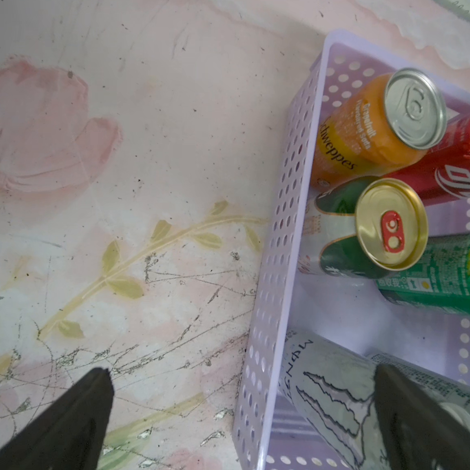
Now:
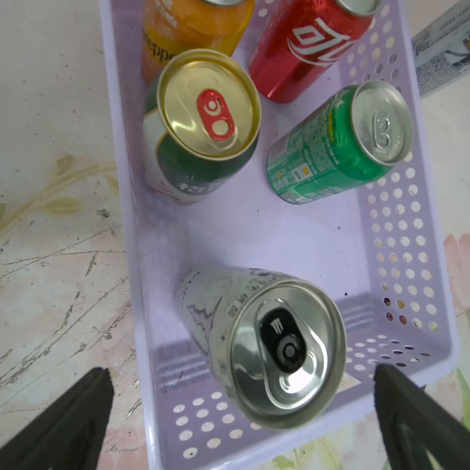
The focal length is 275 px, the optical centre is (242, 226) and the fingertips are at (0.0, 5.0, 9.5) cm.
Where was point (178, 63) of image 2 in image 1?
[377, 184]
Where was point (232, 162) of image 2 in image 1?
[393, 272]
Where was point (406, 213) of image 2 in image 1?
out of view
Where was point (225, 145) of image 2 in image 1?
[393, 257]
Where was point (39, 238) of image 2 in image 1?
[185, 260]
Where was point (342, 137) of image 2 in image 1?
out of view
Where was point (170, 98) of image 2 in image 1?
[362, 207]
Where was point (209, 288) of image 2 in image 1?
[346, 371]
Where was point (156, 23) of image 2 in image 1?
[347, 138]
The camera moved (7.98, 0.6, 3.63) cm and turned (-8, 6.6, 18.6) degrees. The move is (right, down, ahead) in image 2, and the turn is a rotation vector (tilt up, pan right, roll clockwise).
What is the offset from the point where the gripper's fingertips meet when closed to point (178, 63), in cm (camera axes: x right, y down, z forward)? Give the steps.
Match in image 1: (377, 184)
Lens distortion: small
Corrected for the turn = (377, 184) rotated by (8, -6.6, -18.6) degrees = (319, 111)
Parallax in x = 319 − 178 = 141 px
Pixels from centre = 319 − 242 = 77 px
Depth = (focal length × move right − pixels from centre × move ahead) / parallax = (275 × 7.98 − 77 × 3.63) / 141 = (2194.5 − 279.51) / 141 = 1914.99 / 141 = 13.6 cm
Right of the camera ≈ -3.1 cm
Down from the camera ≈ -7.6 cm
From the fingertips = (right, down, depth) − fingertips = (-3.1, -7.6, 13.6) − (0.0, 5.0, 9.5) = (-3.1, -12.6, 4.1) cm
Between the fingers? no
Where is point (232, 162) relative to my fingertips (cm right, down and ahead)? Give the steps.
Match in image 1: (393, 272)
Lens distortion: small
Corrected for the turn = (393, 272) rotated by (8, -6.6, -18.6) degrees = (355, 190)
Parallax in x = 355 − 232 = 123 px
Pixels from centre = 355 − 242 = 113 px
Depth = (focal length × move right − pixels from centre × move ahead) / parallax = (275 × 7.98 − 113 × 3.63) / 123 = (2194.5 − 410.19) / 123 = 1784.31 / 123 = 14.5 cm
Right of the camera ≈ -0.5 cm
Down from the camera ≈ -3.2 cm
From the fingertips = (right, down, depth) − fingertips = (-0.5, -3.2, 14.5) − (0.0, 5.0, 9.5) = (-0.5, -8.2, 5.0) cm
Between the fingers? no
